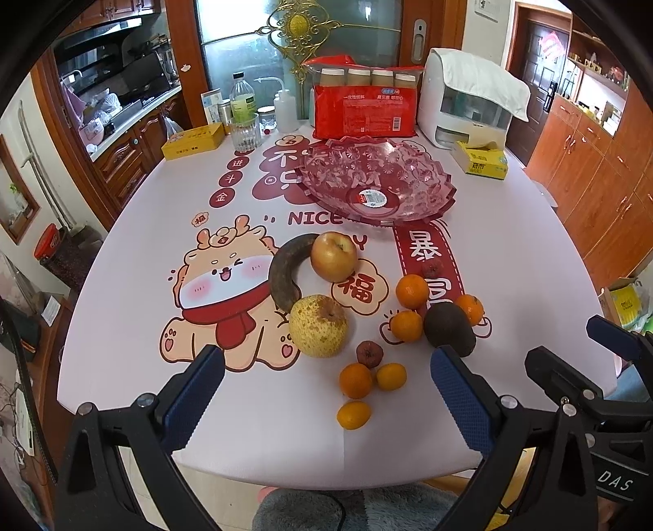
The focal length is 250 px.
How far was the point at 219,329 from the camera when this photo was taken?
310 mm

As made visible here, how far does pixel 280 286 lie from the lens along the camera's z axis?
0.317 meters

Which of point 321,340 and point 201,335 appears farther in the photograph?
point 201,335

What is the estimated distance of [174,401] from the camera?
2.62 inches

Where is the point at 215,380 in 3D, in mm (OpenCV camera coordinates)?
(-49, 46, 98)

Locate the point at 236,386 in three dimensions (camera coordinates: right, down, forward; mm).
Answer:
(-106, 132, 269)

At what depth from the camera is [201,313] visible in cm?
32.2

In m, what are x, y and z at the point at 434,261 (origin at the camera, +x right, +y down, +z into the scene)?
(0.156, -0.023, 0.335)

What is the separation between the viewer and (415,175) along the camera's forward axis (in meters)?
0.442

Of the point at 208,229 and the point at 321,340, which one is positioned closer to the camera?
the point at 321,340

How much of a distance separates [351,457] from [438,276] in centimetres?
27.1

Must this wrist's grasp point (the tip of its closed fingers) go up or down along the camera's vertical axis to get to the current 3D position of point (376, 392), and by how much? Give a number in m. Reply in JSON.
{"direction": "down", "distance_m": 0.099}

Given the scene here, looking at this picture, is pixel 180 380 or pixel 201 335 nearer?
pixel 180 380

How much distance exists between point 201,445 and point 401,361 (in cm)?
26.8

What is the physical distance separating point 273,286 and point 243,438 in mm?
194

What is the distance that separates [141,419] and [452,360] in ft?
0.386

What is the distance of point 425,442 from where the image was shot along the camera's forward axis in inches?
8.95

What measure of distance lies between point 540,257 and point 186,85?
1060 millimetres

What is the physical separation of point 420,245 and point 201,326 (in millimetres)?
355

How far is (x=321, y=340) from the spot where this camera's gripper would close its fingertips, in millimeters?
124

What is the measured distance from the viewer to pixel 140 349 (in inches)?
11.28

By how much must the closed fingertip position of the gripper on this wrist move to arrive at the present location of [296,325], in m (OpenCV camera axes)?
(-0.030, 0.017, 0.132)

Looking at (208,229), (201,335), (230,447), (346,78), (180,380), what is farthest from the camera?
(346,78)

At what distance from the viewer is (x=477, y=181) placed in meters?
0.503

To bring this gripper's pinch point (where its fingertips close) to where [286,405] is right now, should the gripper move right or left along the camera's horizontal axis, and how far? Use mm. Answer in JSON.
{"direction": "left", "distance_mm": 44}

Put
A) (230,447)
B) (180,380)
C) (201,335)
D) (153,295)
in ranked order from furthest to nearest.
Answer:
(153,295)
(201,335)
(230,447)
(180,380)

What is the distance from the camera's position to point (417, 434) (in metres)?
0.234
